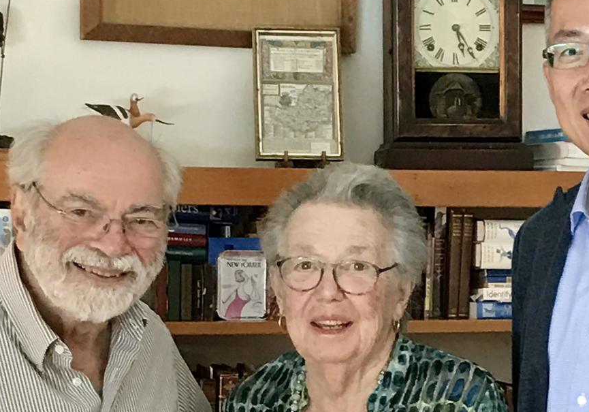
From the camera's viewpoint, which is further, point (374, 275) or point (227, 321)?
point (227, 321)

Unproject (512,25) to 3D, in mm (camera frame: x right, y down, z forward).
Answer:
(553, -458, 2479)

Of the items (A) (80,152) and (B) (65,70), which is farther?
(B) (65,70)

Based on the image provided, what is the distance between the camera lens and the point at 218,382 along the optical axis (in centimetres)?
231

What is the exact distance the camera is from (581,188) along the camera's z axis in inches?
63.0

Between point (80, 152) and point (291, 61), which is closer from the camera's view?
point (80, 152)

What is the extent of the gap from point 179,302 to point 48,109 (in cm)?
60

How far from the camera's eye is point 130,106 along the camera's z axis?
241cm

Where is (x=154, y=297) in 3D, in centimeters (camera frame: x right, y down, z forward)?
(-32, 21, 225)

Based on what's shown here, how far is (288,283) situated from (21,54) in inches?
45.1

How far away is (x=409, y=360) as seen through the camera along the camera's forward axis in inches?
65.8

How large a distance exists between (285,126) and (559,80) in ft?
3.29

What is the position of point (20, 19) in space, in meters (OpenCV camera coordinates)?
(-0.67, -0.46, 2.46)

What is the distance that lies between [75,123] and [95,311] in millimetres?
320

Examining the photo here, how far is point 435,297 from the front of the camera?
7.71ft

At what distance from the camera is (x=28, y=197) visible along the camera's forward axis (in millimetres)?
1621

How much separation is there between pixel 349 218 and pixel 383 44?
974 millimetres

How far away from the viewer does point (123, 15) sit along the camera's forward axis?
247 centimetres

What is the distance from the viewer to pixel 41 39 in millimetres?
2463

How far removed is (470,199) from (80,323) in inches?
40.9
